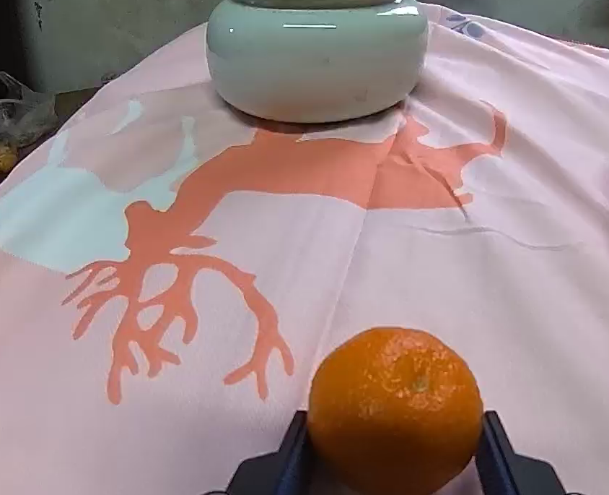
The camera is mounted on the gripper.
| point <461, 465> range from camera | 9 cm |
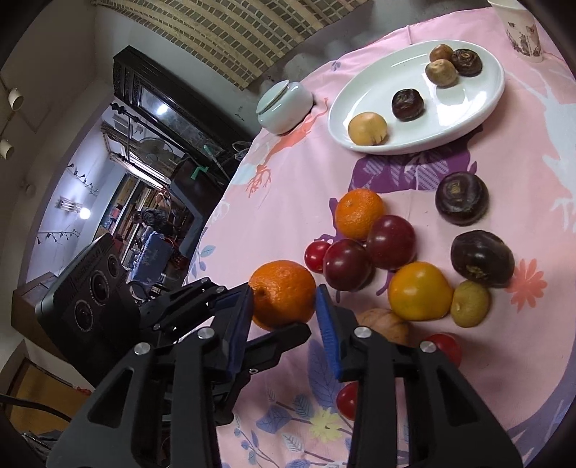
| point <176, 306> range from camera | 16 cm |
